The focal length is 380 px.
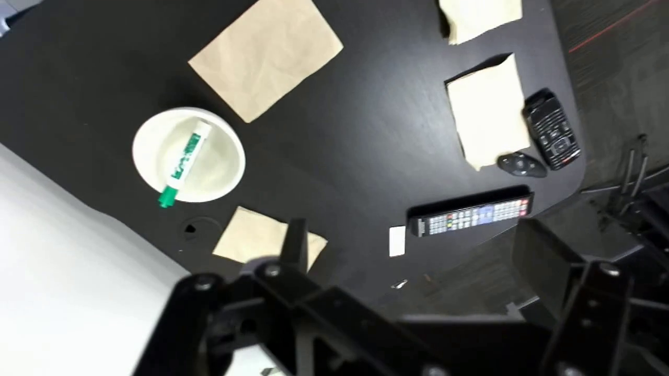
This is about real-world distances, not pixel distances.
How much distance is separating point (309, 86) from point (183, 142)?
18.9 centimetres

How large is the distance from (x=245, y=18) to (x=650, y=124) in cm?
221.3

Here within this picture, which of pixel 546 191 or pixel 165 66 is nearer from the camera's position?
pixel 165 66

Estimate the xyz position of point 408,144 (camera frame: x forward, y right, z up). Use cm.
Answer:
(60.1, 11.1, 7.1)

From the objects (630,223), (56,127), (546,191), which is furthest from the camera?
(630,223)

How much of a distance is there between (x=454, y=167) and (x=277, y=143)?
29.9 centimetres

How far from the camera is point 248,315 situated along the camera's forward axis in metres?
0.113

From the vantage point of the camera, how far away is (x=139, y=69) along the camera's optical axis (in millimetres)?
468

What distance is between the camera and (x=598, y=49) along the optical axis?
1638mm

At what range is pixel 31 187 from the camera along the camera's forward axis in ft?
1.925

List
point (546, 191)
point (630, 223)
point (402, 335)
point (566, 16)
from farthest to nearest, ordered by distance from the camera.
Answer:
point (630, 223) > point (566, 16) > point (546, 191) > point (402, 335)

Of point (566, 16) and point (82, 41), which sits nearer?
point (82, 41)

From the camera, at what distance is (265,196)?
60.5 cm

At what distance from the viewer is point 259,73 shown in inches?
19.56

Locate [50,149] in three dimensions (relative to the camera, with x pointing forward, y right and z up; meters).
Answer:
(0.504, -0.377, 0.053)

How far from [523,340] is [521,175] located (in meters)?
0.651

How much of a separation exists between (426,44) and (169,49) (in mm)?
328

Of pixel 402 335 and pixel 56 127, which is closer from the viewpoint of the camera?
pixel 402 335

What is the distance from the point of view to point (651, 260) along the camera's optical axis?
2255 mm

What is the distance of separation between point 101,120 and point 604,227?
8.694 feet

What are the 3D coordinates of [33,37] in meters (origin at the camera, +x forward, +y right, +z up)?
(0.430, -0.341, 0.170)

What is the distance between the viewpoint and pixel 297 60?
49.9 centimetres

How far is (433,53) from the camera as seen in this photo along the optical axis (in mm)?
527
